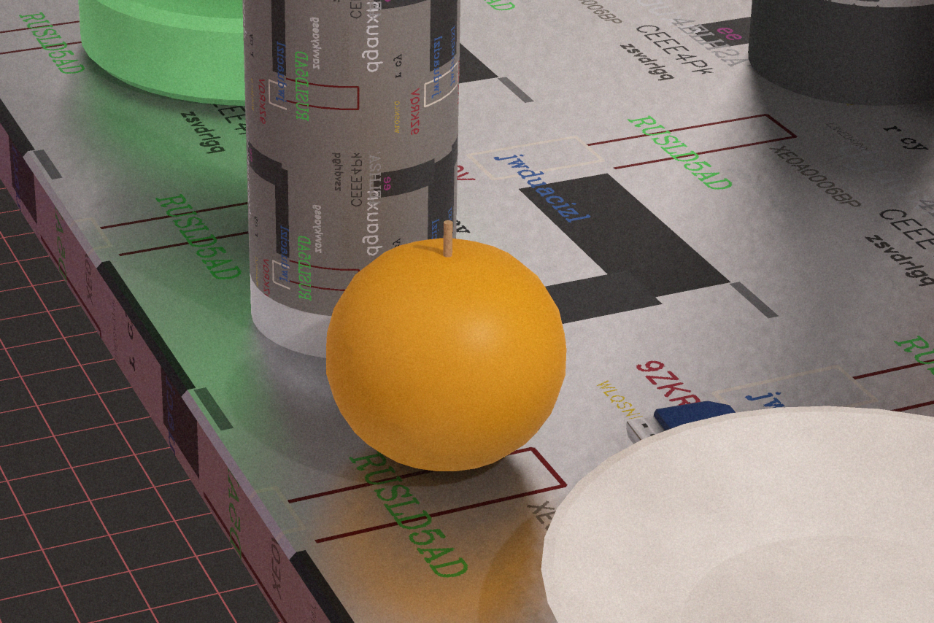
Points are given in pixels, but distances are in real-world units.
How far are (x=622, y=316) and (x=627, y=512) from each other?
0.141 meters

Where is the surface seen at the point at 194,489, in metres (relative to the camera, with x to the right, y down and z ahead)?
(-0.221, 0.145, 1.995)

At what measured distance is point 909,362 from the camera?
0.762m

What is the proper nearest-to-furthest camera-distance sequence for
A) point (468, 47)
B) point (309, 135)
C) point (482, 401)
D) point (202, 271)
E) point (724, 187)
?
point (482, 401) < point (309, 135) < point (202, 271) < point (724, 187) < point (468, 47)

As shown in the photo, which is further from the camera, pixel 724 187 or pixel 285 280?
pixel 724 187

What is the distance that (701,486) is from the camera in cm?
67.0

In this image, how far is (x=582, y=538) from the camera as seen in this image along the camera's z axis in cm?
63.6

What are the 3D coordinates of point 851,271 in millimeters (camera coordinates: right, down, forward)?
(127, -13, 815)

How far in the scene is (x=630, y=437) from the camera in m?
0.712

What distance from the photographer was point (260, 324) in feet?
2.527

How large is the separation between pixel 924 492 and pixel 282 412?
0.620ft

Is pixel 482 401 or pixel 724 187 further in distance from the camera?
pixel 724 187

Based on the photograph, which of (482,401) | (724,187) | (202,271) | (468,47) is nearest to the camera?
(482,401)

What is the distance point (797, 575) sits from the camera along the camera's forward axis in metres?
0.651

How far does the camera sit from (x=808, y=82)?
0.940m

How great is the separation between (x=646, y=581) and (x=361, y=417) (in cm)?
9.5

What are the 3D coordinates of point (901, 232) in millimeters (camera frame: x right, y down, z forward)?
(149, -27, 841)

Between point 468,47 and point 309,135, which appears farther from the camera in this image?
point 468,47

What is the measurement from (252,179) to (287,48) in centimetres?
5.3

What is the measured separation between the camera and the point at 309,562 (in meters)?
0.660

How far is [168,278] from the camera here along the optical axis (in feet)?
2.631

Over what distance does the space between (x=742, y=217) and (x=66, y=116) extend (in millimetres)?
256

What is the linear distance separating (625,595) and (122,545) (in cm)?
133.5
